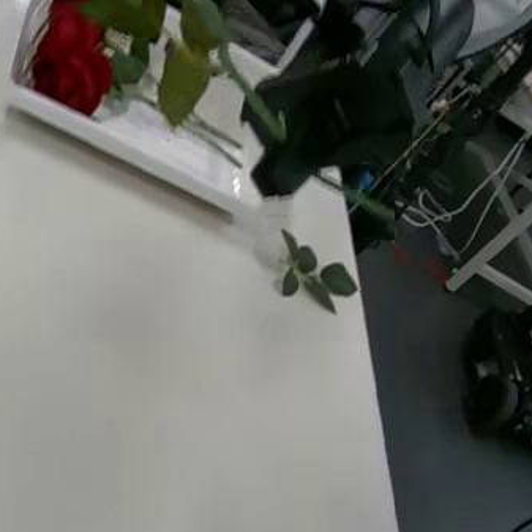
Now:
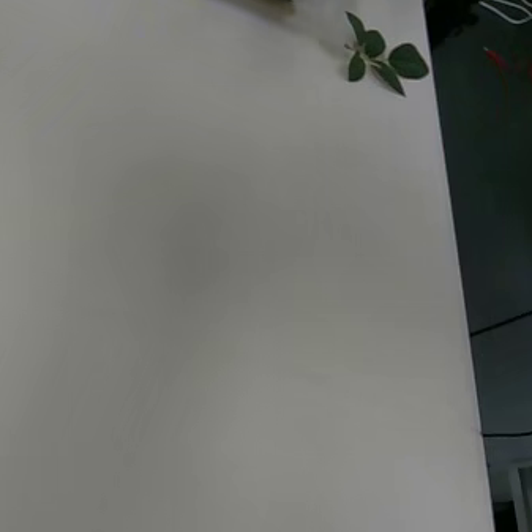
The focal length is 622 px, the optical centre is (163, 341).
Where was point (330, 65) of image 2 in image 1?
[266, 278]
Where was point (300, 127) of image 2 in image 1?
[235, 343]
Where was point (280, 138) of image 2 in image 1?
[214, 355]
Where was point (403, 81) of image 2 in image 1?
[334, 298]
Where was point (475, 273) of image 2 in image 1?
[390, 458]
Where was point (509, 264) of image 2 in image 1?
[420, 450]
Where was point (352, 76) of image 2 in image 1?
[286, 291]
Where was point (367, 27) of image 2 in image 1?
[299, 243]
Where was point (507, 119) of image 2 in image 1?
[413, 310]
